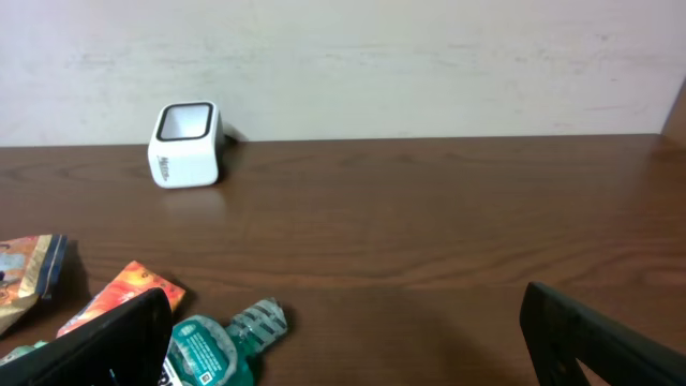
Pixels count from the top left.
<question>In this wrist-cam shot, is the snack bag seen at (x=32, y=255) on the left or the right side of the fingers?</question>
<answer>I'd say left.</answer>
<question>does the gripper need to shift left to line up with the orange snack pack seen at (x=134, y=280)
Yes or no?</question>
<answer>yes</answer>
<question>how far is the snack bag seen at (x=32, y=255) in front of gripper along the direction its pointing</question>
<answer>Around 18.2 cm forward.</answer>
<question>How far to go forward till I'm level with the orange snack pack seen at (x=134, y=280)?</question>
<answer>That'd be 14.7 cm.</answer>
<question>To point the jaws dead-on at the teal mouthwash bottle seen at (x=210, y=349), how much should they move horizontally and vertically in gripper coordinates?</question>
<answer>Move 8.4 cm left and 11.5 cm down.</answer>
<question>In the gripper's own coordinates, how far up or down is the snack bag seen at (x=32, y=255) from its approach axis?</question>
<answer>Move the gripper 10.9 cm down.</answer>
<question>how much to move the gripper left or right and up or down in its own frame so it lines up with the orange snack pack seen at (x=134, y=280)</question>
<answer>Move 16.4 cm left and 10.7 cm down.</answer>
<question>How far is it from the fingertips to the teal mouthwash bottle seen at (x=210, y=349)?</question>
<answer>About 16.8 cm.</answer>
